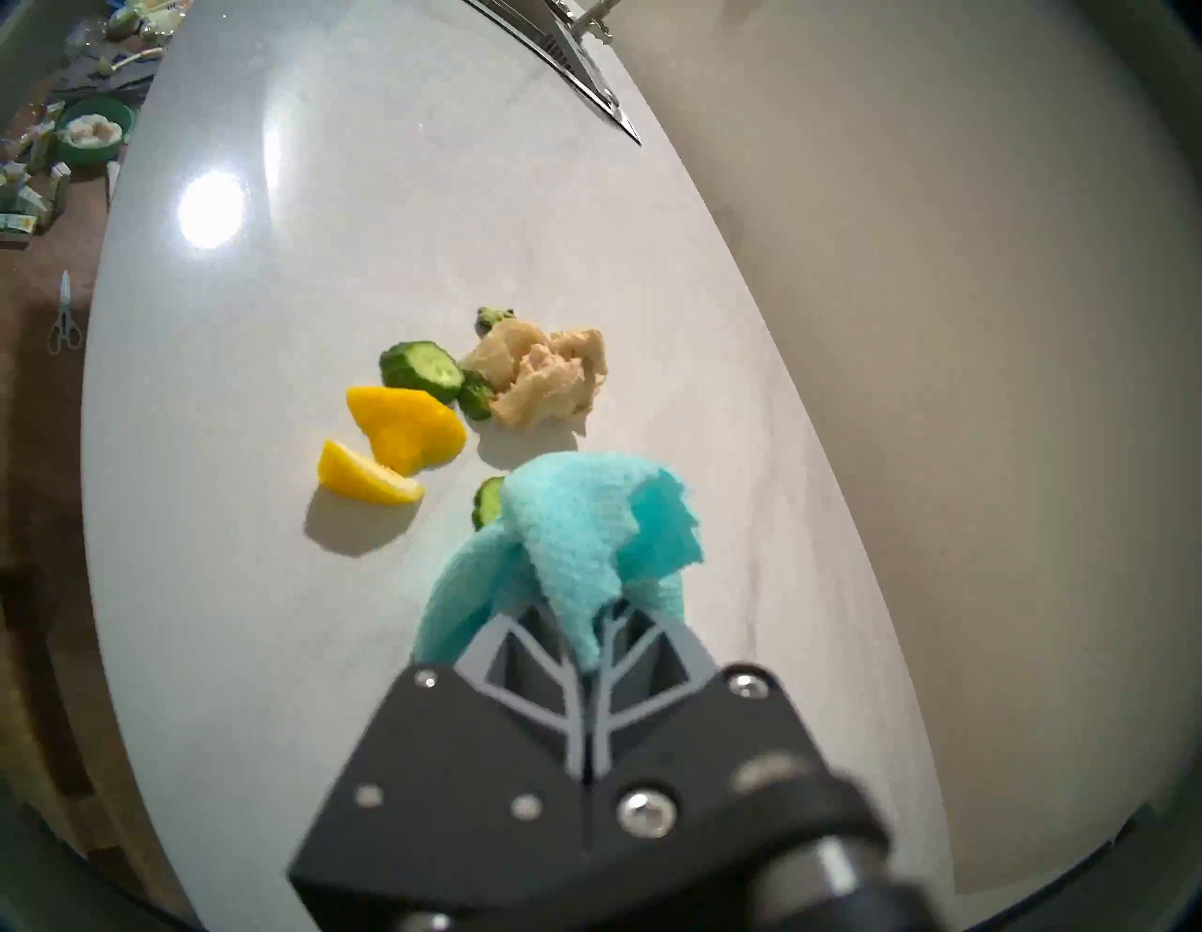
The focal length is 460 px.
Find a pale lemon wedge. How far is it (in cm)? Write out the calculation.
Pixel: (348, 474)
Opposite edges: (320, 459), (409, 502)
Span in the image = √((409 - 320)² + (502 - 459)²) = 99 px
True span ≈ 2.7 cm
Distance from the camera = focal length · true span / span in the image = 460 · 2.7 / 99 = 12.5 cm
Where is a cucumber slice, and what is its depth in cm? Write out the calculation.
Pixel: (419, 364)
Opposite edges: (381, 355), (463, 379)
Span in the image = √((463 - 381)² + (379 - 355)²) = 85 px
True span ≈ 2.9 cm
Distance from the camera = focal length · true span / span in the image = 460 · 2.9 / 85 = 15.7 cm
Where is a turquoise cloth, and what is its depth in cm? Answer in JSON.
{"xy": [594, 529], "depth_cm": 8.7}
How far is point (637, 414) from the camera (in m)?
0.28
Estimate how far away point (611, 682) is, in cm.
7.1
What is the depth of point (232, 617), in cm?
9.1
